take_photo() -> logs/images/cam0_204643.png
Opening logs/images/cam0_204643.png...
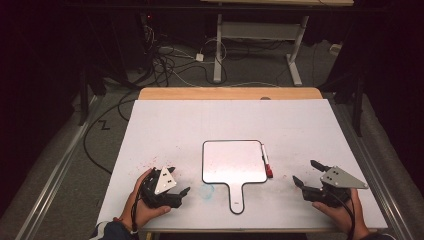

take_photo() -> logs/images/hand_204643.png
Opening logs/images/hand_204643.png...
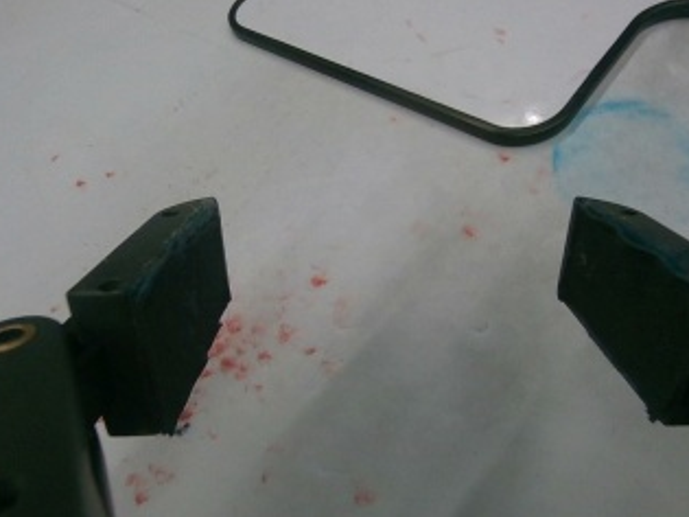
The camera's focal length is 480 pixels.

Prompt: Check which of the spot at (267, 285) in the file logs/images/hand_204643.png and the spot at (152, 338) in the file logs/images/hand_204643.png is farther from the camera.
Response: spot at (267, 285) in the file logs/images/hand_204643.png

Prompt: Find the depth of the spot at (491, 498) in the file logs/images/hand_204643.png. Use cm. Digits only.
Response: 10.1

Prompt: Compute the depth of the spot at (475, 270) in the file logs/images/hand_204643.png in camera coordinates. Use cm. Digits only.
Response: 12.8

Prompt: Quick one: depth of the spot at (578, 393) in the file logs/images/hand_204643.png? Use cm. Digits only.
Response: 10.7

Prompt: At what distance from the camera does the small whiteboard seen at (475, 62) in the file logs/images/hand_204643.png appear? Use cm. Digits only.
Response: 16.3

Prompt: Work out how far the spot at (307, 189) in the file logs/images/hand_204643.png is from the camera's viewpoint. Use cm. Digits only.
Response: 15.6

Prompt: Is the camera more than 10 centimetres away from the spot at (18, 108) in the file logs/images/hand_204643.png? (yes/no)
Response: yes

